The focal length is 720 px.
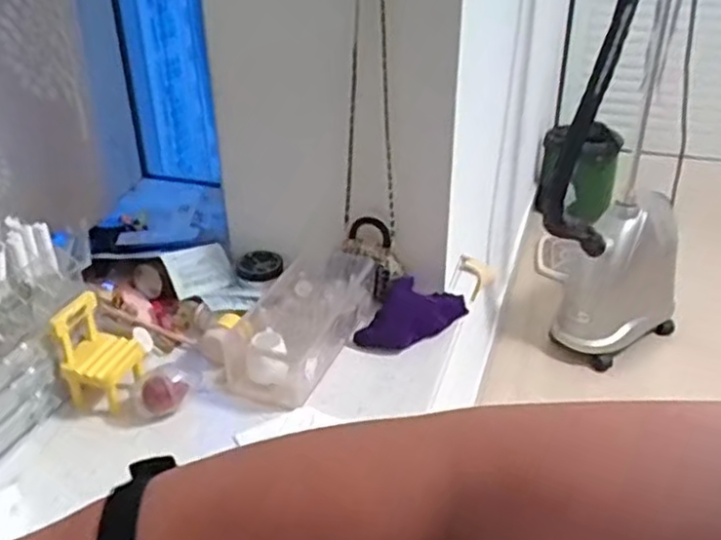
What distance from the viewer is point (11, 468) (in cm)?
70.3

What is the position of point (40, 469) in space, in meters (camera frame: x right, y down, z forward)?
(-0.315, 0.197, 0.707)

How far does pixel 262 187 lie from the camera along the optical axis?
3.390ft

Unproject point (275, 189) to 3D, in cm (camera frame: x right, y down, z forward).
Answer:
(-12.0, -11.3, 101.7)

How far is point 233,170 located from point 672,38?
1854 mm

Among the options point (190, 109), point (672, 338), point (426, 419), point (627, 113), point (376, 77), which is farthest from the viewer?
point (627, 113)

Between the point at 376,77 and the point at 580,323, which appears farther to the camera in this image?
the point at 580,323

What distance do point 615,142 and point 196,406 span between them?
2.35m

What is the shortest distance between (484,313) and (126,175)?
2.814ft

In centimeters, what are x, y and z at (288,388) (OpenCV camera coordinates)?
(-7.9, 13.0, 79.3)

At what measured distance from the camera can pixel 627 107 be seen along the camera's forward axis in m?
2.62

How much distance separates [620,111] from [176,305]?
2166 millimetres

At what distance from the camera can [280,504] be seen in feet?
0.91

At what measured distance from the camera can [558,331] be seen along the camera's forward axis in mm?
1806

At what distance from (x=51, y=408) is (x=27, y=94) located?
44.5 centimetres

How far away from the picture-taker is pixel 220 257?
1021 mm

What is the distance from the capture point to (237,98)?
3.392 ft

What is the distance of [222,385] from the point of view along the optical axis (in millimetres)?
814

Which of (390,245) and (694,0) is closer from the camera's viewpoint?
(390,245)

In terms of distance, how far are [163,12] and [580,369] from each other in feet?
4.02

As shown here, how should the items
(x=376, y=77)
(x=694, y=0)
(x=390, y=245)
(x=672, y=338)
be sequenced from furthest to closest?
(x=694, y=0), (x=672, y=338), (x=390, y=245), (x=376, y=77)

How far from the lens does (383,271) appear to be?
3.134ft

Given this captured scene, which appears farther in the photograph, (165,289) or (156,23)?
(156,23)
